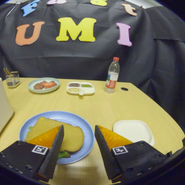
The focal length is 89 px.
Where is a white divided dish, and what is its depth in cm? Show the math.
Location: (81, 88)
Edge pixels: (66, 88), (94, 89)
Apparent span = √((94 - 66)² + (89 - 88)²) = 28 px
Real span ≈ 16.8 cm
Distance from the camera = focal length × real span / apparent span = 89 × 16.8 / 28 = 53.4 cm
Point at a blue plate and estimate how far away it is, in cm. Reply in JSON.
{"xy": [86, 130], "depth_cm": 22.3}
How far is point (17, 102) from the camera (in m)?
0.338
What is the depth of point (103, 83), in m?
0.699
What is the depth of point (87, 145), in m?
0.171
